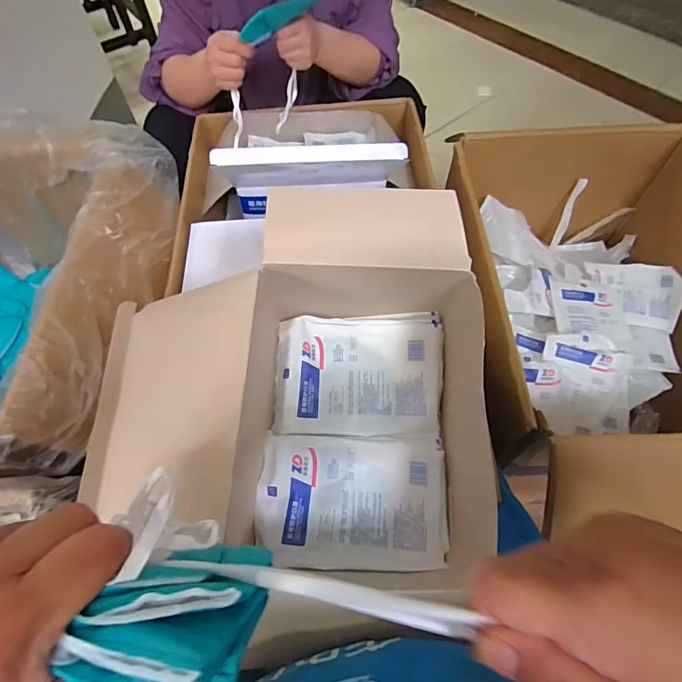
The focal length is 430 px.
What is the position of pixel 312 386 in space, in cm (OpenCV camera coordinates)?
(-3.2, 5.1, 48.2)

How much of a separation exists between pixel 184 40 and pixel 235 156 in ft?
1.466

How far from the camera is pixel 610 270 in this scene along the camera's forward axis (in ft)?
2.839

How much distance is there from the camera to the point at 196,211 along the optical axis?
0.776 meters

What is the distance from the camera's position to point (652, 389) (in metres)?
0.781

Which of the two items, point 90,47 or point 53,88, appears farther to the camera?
point 90,47

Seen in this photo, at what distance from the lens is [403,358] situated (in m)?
0.497

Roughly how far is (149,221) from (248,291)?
0.477 meters

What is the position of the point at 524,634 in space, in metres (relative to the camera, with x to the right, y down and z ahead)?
(0.066, 0.106, 0.156)

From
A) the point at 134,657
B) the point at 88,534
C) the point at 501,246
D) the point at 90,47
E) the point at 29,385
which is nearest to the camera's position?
the point at 134,657

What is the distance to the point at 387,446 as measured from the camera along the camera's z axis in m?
0.463

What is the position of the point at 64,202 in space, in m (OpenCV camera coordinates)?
(-0.596, -0.298, 0.926)

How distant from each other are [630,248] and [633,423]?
1.269 feet

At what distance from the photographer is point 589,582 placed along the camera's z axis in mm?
144

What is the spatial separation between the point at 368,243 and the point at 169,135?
77.0 centimetres

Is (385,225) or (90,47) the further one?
(90,47)

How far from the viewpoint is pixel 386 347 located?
0.500 m

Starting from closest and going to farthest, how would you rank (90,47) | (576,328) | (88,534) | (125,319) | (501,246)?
(88,534), (125,319), (576,328), (501,246), (90,47)

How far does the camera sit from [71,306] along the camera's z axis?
636 millimetres

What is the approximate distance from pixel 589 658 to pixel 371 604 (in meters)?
0.082

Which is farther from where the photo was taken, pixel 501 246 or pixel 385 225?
pixel 501 246

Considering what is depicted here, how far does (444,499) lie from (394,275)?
0.788ft

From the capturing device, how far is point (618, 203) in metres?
0.935
